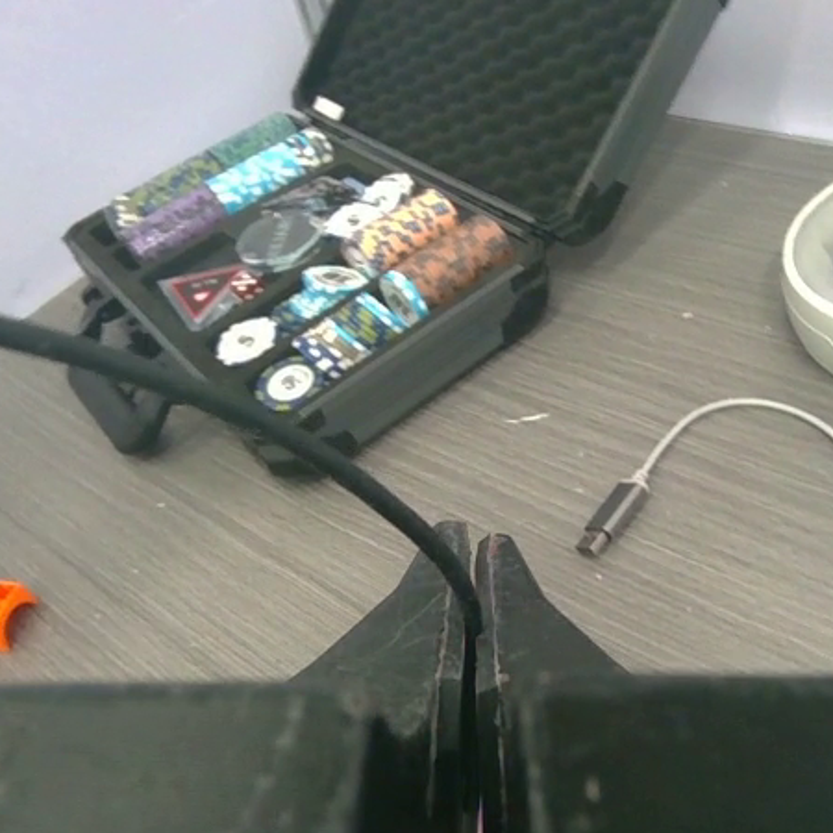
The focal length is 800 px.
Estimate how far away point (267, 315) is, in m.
0.50
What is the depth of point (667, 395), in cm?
45.4
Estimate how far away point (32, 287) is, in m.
0.71
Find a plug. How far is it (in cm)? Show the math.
Location: (626, 500)
Edges: (586, 554), (640, 481)
Apparent size = √((640 − 586)² + (554 − 481)²) = 91 px
True size ≈ 4.7 cm
Distance from the camera = focal length × true size / apparent size = 800 × 4.7 / 91 = 41.3 cm
